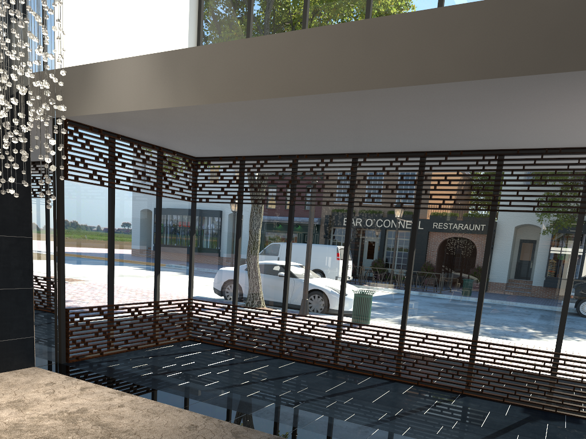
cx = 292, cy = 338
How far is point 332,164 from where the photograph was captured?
641cm

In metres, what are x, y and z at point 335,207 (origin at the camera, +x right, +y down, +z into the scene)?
(0.55, -1.71, 6.46)

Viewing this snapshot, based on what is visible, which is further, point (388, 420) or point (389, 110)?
point (388, 420)

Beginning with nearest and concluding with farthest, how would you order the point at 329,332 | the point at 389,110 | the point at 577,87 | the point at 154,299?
the point at 577,87 < the point at 389,110 < the point at 329,332 < the point at 154,299

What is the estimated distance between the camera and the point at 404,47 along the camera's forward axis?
3.58 m

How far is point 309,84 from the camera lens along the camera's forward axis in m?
3.97

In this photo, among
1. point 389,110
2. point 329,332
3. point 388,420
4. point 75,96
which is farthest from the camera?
point 329,332

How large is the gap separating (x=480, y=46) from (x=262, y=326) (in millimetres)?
4636

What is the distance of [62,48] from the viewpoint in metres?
3.89

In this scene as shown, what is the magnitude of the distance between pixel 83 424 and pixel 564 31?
4.46 metres

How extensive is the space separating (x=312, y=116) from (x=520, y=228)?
2.61m

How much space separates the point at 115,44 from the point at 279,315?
394cm

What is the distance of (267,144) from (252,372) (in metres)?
2.82

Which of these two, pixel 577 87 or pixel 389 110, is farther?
pixel 389 110

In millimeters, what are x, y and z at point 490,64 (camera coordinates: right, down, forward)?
(1331, -1845, 3323)

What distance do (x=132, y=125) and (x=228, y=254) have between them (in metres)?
2.32

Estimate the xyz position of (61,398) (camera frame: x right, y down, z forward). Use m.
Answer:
(-2.21, 0.57, 4.70)

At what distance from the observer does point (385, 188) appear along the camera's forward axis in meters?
6.03

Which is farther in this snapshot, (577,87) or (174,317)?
(174,317)

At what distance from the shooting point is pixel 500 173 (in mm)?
5445

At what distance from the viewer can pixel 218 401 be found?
4980 millimetres

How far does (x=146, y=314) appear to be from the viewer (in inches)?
274

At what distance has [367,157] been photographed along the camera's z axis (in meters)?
6.10
